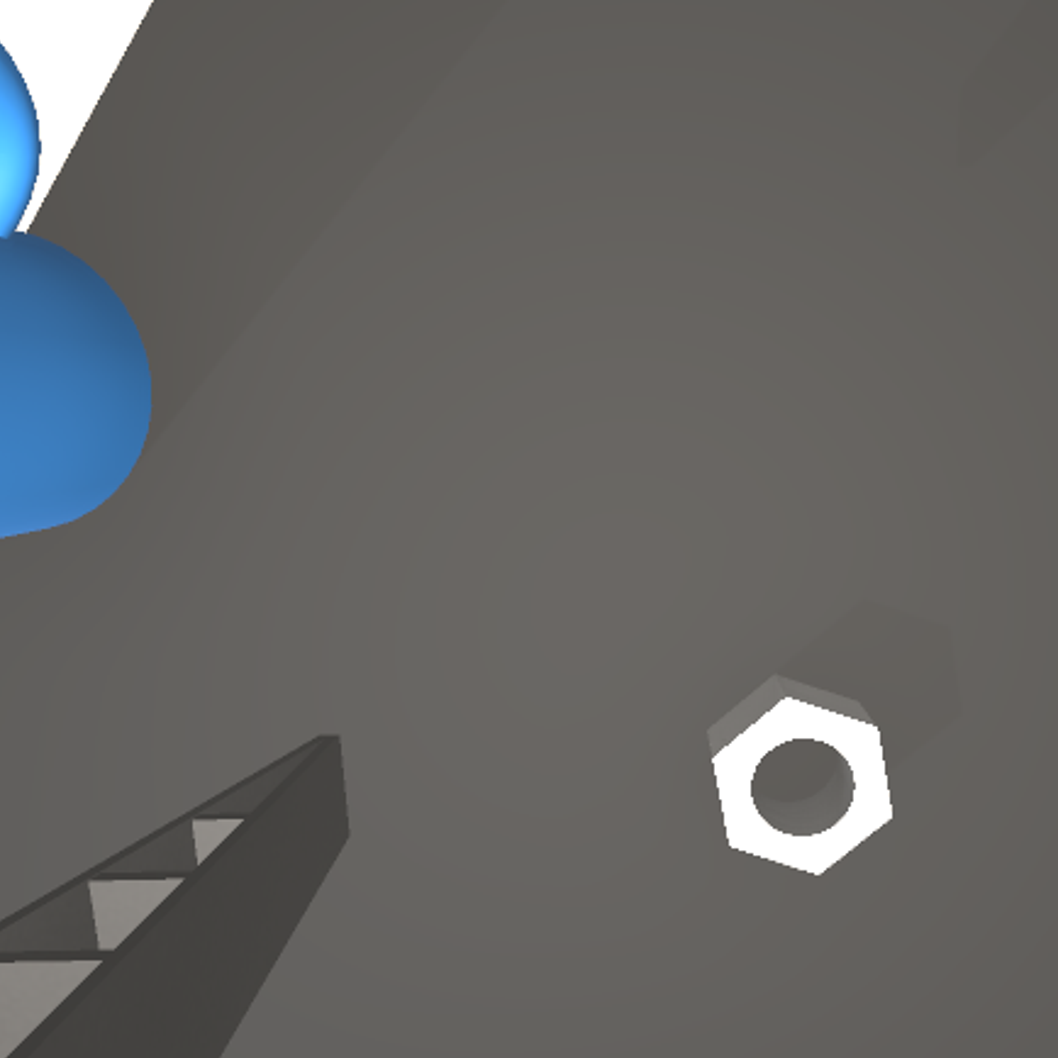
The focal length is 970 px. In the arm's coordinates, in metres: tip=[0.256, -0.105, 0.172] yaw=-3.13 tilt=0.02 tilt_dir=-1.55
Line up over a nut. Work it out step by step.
Nut: pixel (817, 815)
Where the gripper would land: (686, 611)
Error right in the picture ≈ 0.030 m
Error up in the picture ≈ -0.049 m
Picture right, in the arm's axes = (cos(yaw), sin(yaw)) = (cos(-3.13), sin(-3.13)) = (-1.000, -0.012)
Picture up, in the arm's axes = (-sin(yaw), cos(yaw)) = (0.012, -1.000)
Move = error right × picture right + error up × picture up = 0.030 × (-1.000, -0.012) + (-0.049) × (0.012, -1.000) = (-0.031, 0.049) m
New position = tip + move = (0.256, -0.105) + (-0.031, 0.049) = (0.225, -0.056) m
Length of the move = √((-0.031)² + 0.049²) = 0.058 m
Lined up to begin with (within 0.02 m)? 0.058 ≥ 0.02, so no
